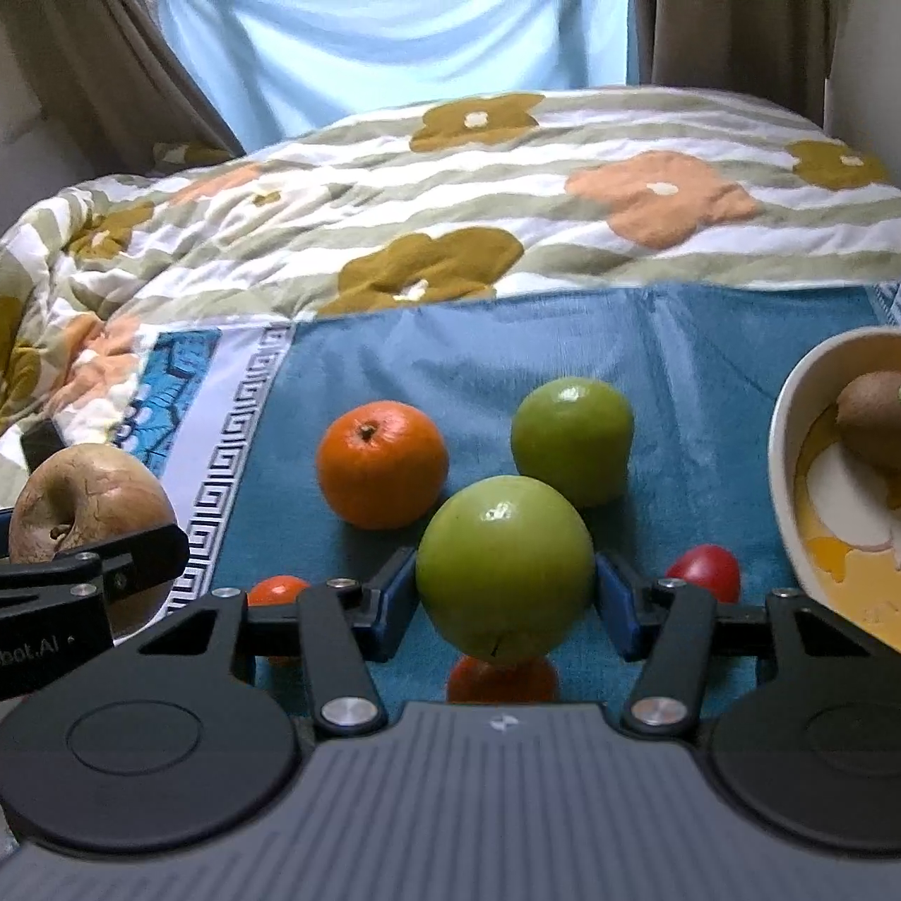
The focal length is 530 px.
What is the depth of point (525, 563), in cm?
11.3
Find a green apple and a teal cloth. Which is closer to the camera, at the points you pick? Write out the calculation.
Green apple: at (573, 438), depth ~ 19.9 cm
Teal cloth: at (671, 367), depth ~ 26.5 cm
Compare the depths: 19.9 < 26.5
Answer: green apple
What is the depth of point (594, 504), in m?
0.212
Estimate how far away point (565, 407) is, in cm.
20.2
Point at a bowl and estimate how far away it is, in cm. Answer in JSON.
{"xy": [788, 452], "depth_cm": 19.7}
